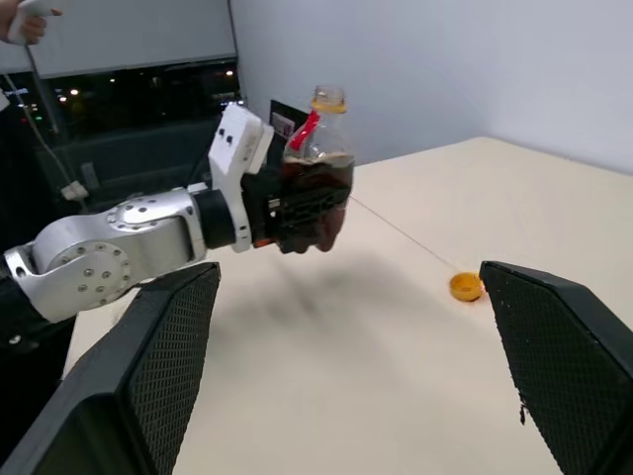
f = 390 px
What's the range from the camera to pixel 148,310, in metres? I'd say 0.071 metres.
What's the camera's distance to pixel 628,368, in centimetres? Depth: 5.8 centimetres.
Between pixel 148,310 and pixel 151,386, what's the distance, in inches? Roughly 0.6 inches.
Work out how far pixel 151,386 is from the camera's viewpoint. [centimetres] The depth is 6.2 centimetres.
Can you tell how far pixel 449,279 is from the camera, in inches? Estimated at 16.8 inches.
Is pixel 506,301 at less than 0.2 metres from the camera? Yes.
